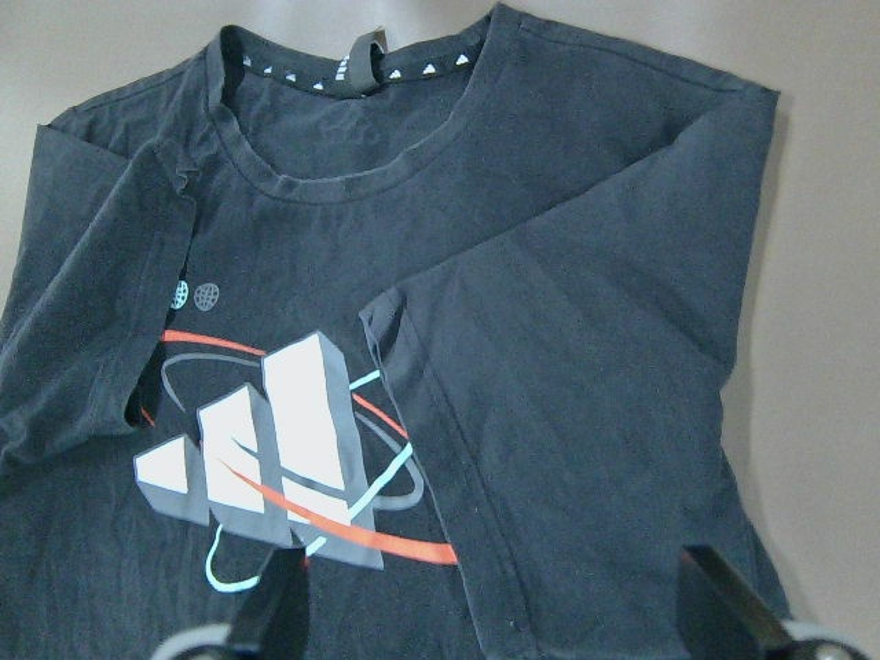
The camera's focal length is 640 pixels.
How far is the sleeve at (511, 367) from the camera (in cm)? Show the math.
Real size ≈ 16.7 cm
Endpoints: (376, 362), (727, 376)
Size in pixels = √((727 − 376)² + (376 − 362)²) = 351 px
Depth = focal length × real size / size in pixels = 640 × 16.7 / 351 = 30.5 cm
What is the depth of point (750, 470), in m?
0.27
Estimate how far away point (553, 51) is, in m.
0.34
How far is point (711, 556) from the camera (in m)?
0.13
